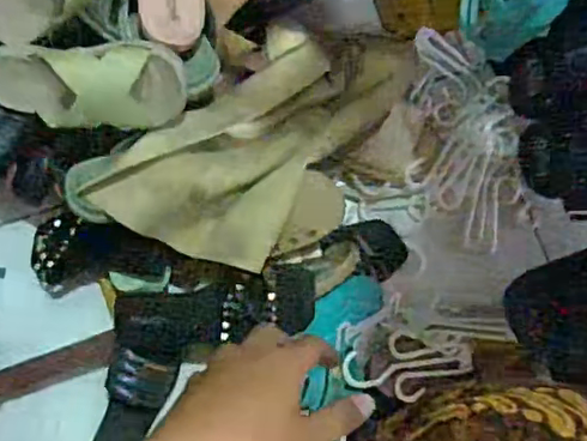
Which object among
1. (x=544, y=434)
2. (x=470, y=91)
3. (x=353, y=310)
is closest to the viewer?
(x=544, y=434)

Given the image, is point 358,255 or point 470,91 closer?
point 358,255

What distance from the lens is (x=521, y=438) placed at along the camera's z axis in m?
0.37

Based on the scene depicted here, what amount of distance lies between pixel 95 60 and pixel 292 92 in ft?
0.78

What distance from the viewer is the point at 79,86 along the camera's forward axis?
640 mm

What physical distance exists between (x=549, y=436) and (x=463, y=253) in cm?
56.9

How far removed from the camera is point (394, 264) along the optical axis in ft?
2.89

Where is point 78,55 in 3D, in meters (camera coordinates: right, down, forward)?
(-0.206, -0.158, 0.634)

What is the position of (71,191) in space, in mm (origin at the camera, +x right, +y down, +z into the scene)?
(-235, -31, 698)

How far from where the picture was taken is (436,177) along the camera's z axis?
2.995 feet

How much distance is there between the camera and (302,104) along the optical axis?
786mm

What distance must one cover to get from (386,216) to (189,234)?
1.007 feet

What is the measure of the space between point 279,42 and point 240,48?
4.6 centimetres

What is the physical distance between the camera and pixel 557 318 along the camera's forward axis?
0.58 metres

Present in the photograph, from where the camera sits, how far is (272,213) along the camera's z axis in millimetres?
738

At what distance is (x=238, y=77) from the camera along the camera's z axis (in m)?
0.77

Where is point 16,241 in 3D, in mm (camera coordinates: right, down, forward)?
(-380, 29, 896)

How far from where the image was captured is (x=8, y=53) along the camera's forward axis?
2.244 feet

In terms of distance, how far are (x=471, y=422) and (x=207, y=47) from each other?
478mm

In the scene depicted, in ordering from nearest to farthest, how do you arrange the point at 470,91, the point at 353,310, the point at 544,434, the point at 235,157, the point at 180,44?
the point at 544,434 → the point at 180,44 → the point at 235,157 → the point at 353,310 → the point at 470,91

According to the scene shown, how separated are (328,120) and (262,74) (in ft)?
0.31

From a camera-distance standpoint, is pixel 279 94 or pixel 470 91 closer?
pixel 279 94

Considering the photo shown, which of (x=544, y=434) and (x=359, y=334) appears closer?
(x=544, y=434)
